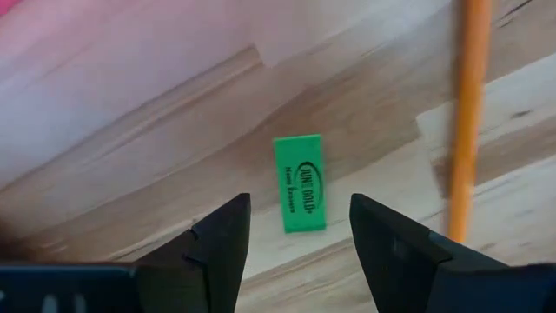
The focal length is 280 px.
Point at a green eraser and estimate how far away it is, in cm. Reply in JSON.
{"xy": [299, 182], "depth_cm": 13.0}
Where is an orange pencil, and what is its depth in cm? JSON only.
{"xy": [466, 113], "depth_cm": 11.9}
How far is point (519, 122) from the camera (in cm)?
12.1
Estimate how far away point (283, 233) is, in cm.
14.2
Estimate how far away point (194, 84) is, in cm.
11.8
